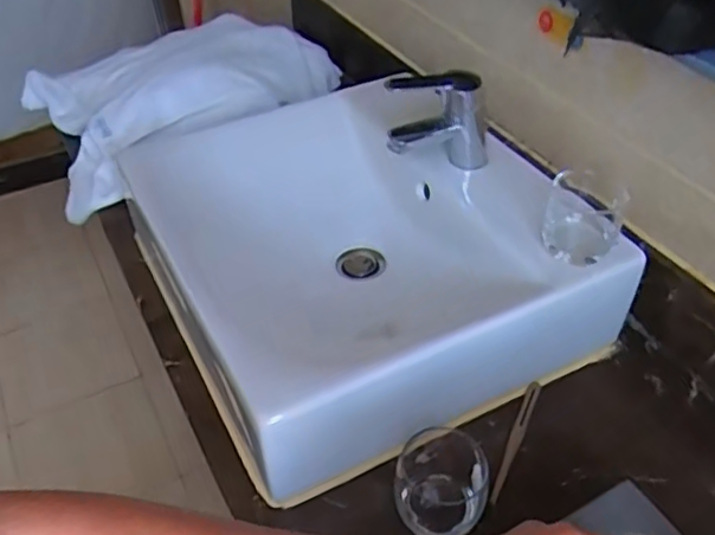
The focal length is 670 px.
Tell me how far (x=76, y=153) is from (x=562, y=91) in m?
0.73

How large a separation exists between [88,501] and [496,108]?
0.81m

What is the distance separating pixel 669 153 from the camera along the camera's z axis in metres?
0.69

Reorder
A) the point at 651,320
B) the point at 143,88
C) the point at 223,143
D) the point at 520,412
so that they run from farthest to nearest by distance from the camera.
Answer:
1. the point at 143,88
2. the point at 223,143
3. the point at 651,320
4. the point at 520,412

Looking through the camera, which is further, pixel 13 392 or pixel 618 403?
pixel 13 392

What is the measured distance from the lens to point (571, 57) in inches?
30.89

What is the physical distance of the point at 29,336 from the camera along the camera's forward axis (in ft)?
5.47

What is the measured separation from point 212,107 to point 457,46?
37.5 cm

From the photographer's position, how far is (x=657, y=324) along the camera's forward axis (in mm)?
767

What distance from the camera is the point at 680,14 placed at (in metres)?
0.60

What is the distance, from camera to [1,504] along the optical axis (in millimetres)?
282

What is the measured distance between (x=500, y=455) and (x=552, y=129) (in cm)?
43.1

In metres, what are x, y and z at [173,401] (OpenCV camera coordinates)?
(-0.434, 0.317, 1.591)

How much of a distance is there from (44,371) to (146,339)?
252 mm

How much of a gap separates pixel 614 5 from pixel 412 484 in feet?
1.65

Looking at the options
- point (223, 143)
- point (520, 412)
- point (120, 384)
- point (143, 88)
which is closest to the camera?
point (520, 412)

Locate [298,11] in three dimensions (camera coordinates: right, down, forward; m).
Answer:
(-0.120, -0.524, 1.381)

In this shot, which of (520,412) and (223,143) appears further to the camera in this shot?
(223,143)

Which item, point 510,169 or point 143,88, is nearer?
point 510,169

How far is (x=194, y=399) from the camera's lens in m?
0.74

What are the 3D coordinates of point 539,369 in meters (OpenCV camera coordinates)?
(0.193, 0.109, 0.716)

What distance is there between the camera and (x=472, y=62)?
3.248ft

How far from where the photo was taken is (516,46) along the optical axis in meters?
0.87
